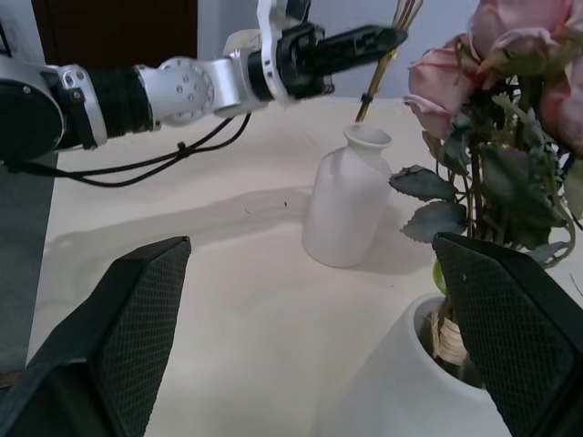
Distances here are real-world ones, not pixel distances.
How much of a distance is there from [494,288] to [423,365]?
0.110 meters

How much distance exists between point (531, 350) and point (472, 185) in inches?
4.26

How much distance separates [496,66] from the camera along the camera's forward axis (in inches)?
4.91

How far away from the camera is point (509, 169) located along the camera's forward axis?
133 mm

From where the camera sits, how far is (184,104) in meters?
0.300

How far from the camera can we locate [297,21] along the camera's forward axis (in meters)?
0.310

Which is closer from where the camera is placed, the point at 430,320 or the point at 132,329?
the point at 132,329

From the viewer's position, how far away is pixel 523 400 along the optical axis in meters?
0.065

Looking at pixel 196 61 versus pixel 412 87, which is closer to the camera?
pixel 412 87

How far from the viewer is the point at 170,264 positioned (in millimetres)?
85

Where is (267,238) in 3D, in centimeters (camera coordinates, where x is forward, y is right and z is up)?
(40.2, -2.1, -2.2)

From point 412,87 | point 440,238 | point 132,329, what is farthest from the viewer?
point 412,87

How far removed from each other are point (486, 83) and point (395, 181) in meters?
0.052

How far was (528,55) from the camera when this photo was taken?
0.116 metres

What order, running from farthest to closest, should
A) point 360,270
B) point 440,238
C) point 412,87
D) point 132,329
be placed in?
1. point 360,270
2. point 412,87
3. point 440,238
4. point 132,329

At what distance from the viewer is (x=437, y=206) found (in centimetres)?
16.9

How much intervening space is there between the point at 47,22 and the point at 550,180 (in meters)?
1.104

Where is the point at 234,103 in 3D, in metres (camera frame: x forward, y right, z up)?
(0.320, -0.046, 0.103)

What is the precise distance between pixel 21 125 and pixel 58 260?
15.8 centimetres

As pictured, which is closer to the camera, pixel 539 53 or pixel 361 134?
pixel 539 53

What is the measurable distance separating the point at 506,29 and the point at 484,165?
0.049m

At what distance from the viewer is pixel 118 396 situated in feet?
0.196

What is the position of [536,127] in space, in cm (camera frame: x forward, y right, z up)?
(12.4, 8.8, 3.2)
